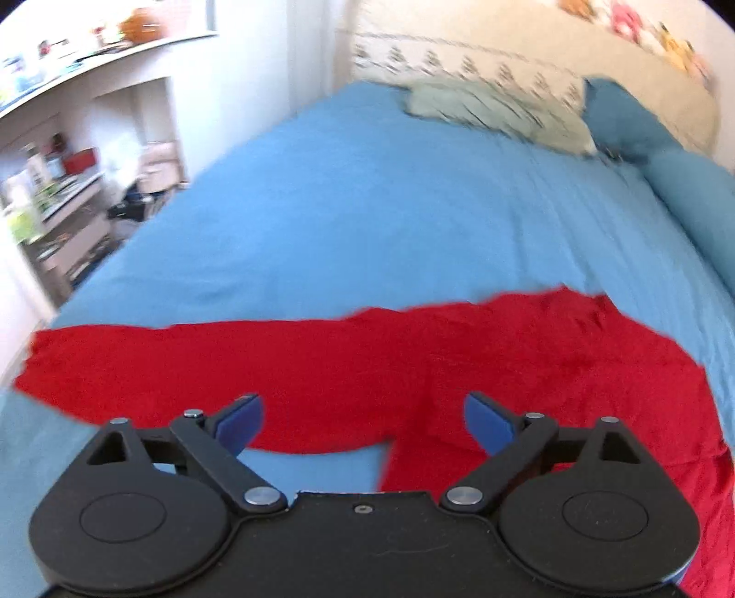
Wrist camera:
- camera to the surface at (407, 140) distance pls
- 28.6 inches
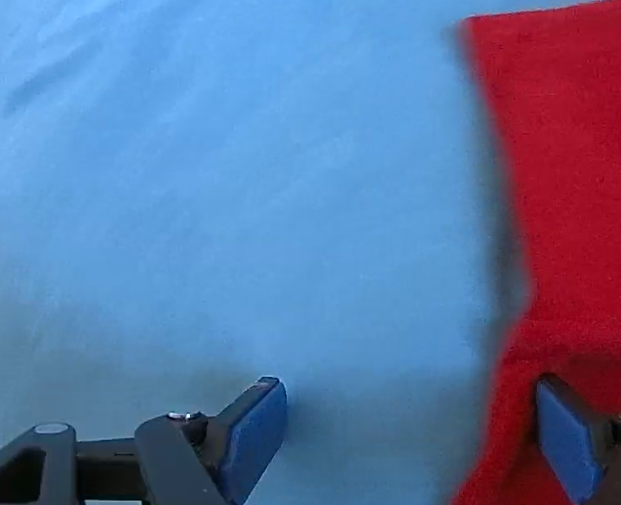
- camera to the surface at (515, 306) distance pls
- 6.0 inches
